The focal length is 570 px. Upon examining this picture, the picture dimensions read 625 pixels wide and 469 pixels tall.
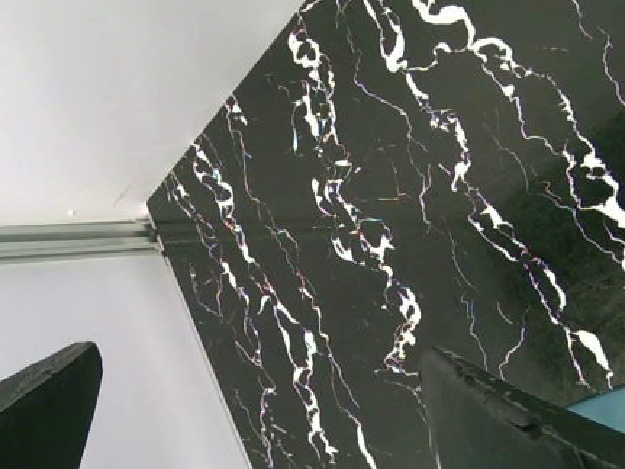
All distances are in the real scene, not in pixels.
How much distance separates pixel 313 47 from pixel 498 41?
157 mm

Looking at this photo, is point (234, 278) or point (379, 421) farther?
point (234, 278)

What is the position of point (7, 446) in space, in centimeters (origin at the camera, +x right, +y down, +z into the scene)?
(-5.2, 3.6, 9.0)

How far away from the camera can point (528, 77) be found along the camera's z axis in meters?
0.370

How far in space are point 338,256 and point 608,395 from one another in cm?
21.6

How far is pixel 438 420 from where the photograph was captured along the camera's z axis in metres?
0.135

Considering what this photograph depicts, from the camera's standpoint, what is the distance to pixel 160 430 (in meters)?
0.573

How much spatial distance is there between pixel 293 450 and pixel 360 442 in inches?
3.19

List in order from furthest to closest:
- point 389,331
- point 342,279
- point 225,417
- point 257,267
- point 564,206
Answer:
point 225,417 > point 257,267 > point 342,279 > point 389,331 > point 564,206

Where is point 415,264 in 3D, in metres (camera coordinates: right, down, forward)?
(0.075, 0.023, 0.424)

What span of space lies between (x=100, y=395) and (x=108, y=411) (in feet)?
0.059

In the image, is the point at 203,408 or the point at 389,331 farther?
the point at 203,408

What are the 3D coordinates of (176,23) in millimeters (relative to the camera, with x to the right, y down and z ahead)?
(-104, -160, 436)

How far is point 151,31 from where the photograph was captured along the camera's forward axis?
0.430m

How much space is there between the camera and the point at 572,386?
35.5cm

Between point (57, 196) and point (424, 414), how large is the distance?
406 millimetres

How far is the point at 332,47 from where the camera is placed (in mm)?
468

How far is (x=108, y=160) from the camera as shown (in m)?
0.548

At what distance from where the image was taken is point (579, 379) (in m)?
0.353

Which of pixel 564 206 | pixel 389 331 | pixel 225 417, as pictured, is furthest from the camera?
pixel 225 417

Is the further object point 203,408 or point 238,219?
point 203,408

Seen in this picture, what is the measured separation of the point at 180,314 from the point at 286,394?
17.8 cm

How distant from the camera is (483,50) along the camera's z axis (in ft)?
1.275
